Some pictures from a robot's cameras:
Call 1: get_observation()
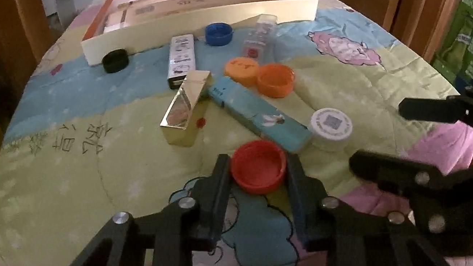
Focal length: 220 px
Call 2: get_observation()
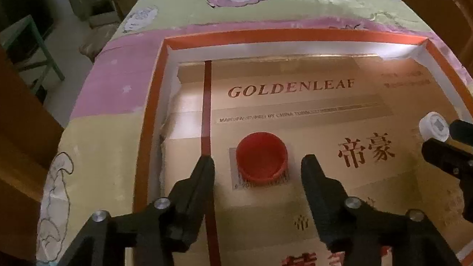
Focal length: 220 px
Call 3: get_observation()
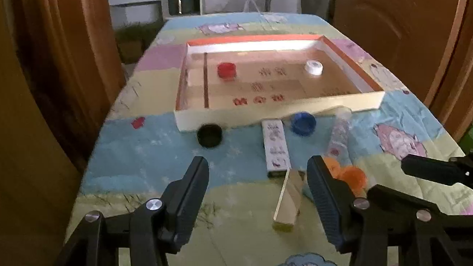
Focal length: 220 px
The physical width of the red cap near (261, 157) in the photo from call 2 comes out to 0.031 meters.
